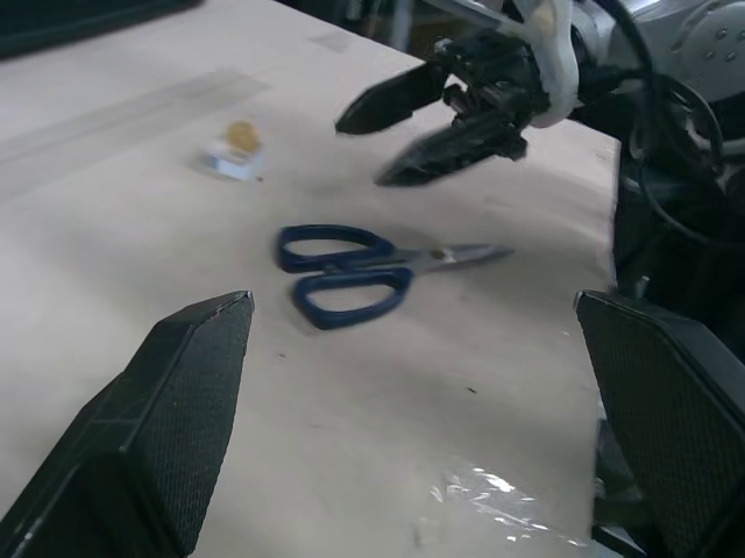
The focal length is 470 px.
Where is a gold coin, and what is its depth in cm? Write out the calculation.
Location: (241, 136)
Opposite edges: (226, 136), (257, 136)
Span in pixels = 257 − 226 = 31 px
Actual span ≈ 2.2 cm
Depth = focal length × actual span / span in pixels = 470 × 2.2 / 31 = 33.4 cm
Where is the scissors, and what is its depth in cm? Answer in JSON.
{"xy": [378, 262], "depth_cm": 28.5}
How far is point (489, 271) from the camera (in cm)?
30.9
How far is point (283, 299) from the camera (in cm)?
24.4
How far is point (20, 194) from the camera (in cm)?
24.7
